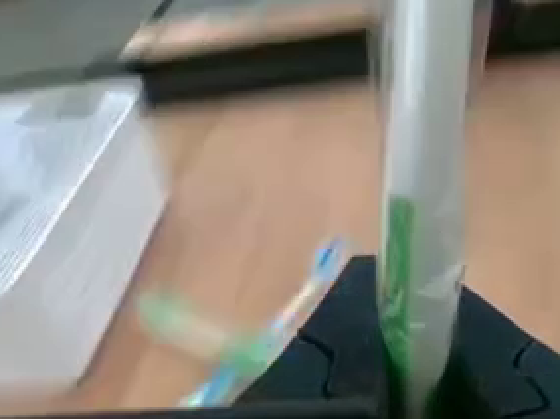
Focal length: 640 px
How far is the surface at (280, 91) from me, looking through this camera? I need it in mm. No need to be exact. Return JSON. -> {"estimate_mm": 543}
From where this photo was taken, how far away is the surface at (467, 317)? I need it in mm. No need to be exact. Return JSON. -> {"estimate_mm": 80}
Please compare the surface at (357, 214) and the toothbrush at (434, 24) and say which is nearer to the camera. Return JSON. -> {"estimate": "toothbrush at (434, 24)"}
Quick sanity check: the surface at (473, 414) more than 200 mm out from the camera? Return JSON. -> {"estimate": false}
